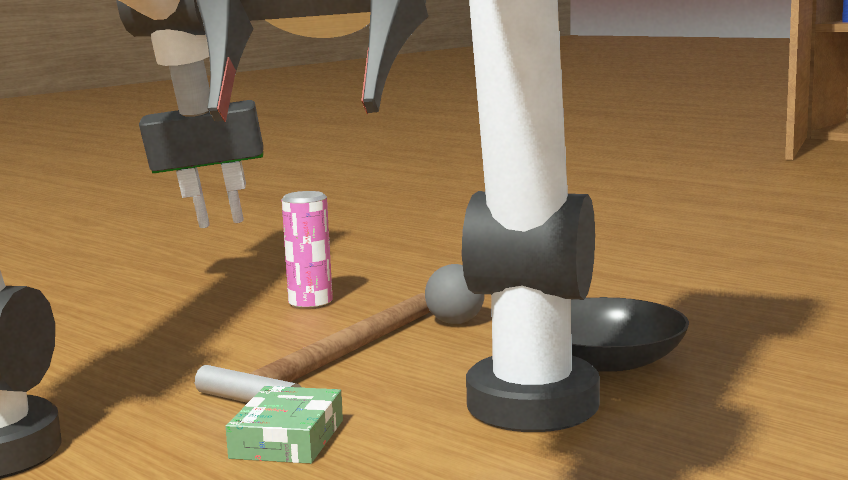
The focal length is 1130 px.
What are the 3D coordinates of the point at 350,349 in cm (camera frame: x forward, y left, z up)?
(116.7, 7.6, -11.3)

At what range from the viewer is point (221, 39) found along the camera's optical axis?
53.2 cm

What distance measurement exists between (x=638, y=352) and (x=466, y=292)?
0.787ft

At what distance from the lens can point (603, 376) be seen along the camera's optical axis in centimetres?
108.7

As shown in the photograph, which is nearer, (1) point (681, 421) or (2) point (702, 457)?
(2) point (702, 457)

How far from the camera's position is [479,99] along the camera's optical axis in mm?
919

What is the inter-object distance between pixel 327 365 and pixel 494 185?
1.027 ft

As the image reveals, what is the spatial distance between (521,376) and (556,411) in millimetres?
43

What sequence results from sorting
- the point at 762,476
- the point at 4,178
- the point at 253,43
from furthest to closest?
1. the point at 253,43
2. the point at 4,178
3. the point at 762,476

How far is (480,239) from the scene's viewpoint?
3.115 ft

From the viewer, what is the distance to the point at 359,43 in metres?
5.189

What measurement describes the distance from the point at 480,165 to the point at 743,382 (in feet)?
4.135

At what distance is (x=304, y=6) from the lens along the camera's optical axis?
0.550m

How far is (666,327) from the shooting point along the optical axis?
1.150m

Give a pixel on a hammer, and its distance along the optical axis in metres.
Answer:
(308, 355), 1.112 metres

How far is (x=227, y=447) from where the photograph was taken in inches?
36.58

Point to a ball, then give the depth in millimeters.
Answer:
(451, 296), 1228 millimeters

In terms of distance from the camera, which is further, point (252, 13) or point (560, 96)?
point (560, 96)

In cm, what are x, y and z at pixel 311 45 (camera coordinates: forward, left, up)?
(498.1, 49.5, 85.7)
